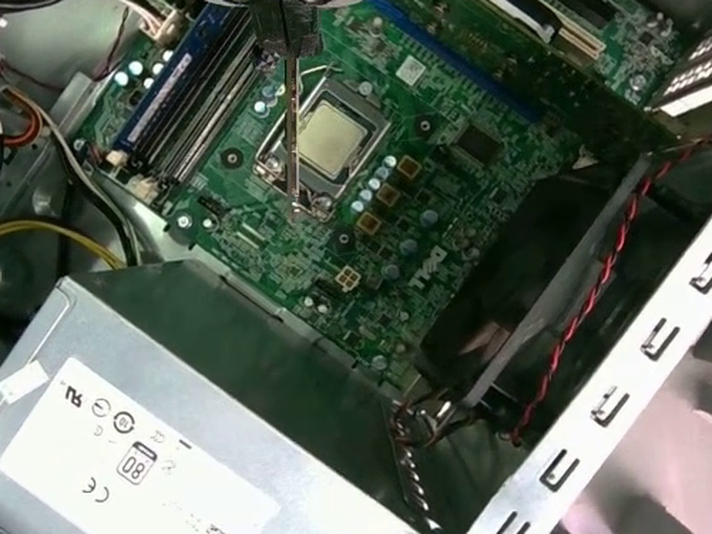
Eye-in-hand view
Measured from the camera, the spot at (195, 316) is 21.7 cm away.
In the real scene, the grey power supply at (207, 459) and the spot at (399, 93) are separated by 21.4 cm, point to point.
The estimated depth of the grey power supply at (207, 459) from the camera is 16.8 cm.
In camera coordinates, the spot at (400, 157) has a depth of 30.4 cm.
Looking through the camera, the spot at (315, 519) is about 17.0 cm away.
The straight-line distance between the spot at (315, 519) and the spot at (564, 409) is 7.9 cm.
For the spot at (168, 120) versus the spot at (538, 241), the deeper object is the spot at (168, 120).
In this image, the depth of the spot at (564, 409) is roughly 15.6 cm.
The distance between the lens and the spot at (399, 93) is 30.3 cm.
